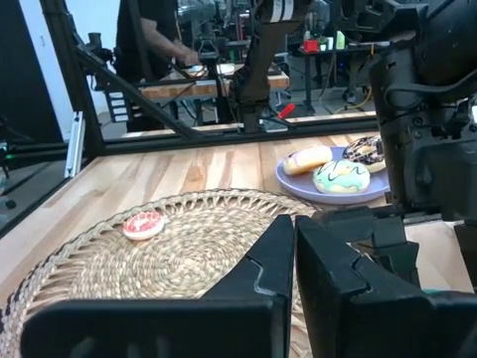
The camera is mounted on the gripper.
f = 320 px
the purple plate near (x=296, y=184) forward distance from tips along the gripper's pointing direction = 379 millimetres.
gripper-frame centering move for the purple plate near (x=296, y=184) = Right by 32 millimetres, down by 130 millimetres.
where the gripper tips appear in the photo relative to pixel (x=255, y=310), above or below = Above.
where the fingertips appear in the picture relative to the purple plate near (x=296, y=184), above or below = Below.
